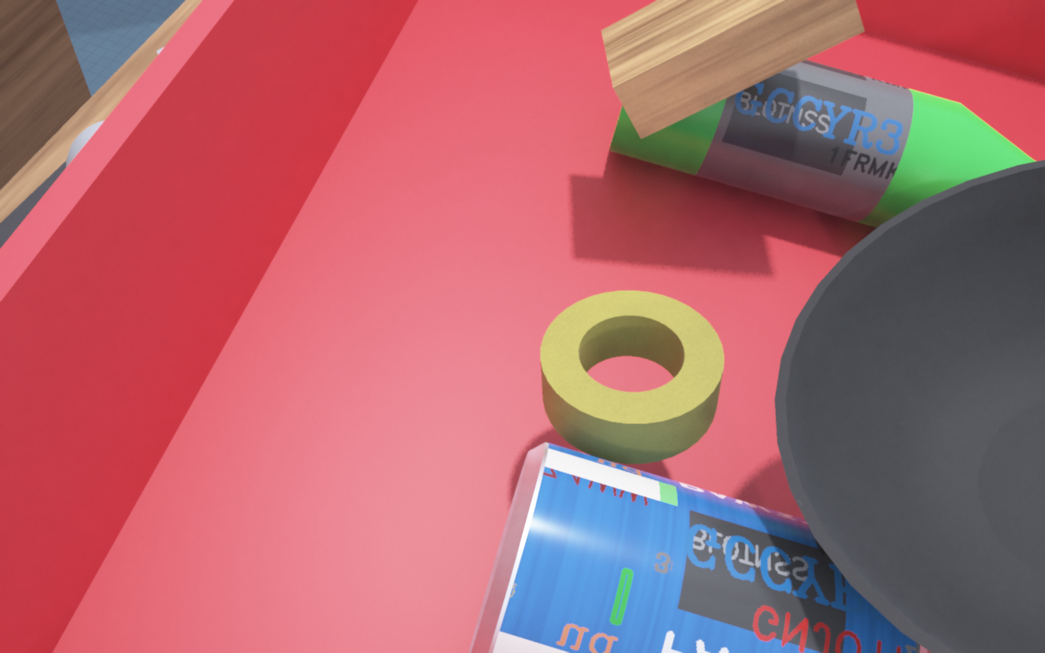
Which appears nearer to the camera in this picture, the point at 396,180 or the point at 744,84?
the point at 744,84

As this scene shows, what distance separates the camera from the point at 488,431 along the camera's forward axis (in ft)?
1.015

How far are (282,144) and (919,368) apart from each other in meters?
0.231

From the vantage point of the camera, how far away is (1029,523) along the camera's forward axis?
23.5cm

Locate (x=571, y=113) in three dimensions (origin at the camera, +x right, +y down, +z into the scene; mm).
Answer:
(23, -102, 408)

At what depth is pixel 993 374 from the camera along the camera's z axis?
0.864 ft

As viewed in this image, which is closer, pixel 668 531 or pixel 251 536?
pixel 668 531

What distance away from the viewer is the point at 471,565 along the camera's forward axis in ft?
0.923

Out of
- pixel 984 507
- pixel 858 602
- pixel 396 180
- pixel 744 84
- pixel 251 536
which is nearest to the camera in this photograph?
pixel 858 602

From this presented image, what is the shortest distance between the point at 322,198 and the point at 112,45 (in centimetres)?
137.5

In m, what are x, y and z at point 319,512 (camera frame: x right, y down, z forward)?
(-0.068, 0.062, 0.284)

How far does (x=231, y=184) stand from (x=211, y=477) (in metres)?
0.098

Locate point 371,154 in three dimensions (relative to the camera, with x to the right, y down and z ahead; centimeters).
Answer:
(-6.7, -7.6, 37.6)

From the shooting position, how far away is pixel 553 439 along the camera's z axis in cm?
31.1

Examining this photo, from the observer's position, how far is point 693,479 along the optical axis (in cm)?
31.0

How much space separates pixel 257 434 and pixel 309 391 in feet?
0.078

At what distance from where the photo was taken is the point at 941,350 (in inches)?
10.44

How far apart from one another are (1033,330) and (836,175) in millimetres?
115

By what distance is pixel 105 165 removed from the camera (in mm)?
204

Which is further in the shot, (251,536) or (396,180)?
(396,180)

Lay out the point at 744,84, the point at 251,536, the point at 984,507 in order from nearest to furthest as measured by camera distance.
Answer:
the point at 984,507
the point at 251,536
the point at 744,84

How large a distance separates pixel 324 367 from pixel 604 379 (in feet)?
0.348

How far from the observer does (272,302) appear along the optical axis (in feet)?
1.073
